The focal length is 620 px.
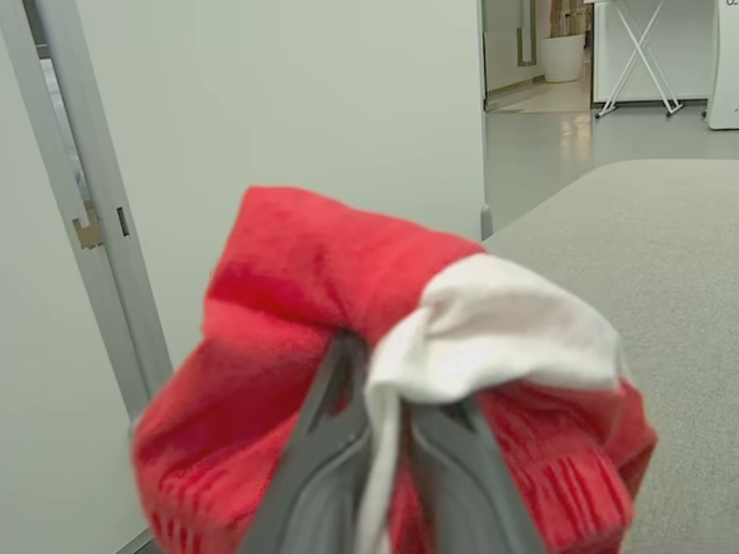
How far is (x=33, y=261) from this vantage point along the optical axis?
2.095 ft

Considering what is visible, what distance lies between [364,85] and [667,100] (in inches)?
116.69

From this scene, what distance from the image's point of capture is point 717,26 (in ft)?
9.05

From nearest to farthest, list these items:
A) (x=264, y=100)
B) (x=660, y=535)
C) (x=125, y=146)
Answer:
(x=660, y=535), (x=125, y=146), (x=264, y=100)

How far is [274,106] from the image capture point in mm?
884

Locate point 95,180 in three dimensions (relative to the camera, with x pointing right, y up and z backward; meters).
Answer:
(-0.308, 0.108, -0.687)

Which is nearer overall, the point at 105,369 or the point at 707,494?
the point at 707,494

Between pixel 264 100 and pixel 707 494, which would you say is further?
pixel 264 100

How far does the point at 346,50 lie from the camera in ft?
3.27

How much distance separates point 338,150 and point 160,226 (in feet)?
1.18

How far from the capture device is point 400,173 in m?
1.16

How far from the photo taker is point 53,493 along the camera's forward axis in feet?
2.23

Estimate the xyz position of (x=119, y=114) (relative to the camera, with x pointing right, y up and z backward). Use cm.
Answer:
(-28.5, 18.5, -69.8)

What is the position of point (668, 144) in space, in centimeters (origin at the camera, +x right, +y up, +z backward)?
(139.9, 62.0, -286.4)

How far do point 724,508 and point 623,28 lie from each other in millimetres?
3688

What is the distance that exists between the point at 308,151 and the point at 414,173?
309 mm

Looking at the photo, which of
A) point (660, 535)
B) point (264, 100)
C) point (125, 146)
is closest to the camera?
point (660, 535)

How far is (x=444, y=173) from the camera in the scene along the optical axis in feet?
4.25

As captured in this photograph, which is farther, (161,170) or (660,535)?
(161,170)

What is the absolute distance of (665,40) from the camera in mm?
3333

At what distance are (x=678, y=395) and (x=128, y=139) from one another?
0.63 meters

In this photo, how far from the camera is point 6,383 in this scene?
24.62 inches

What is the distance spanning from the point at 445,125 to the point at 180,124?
656 mm
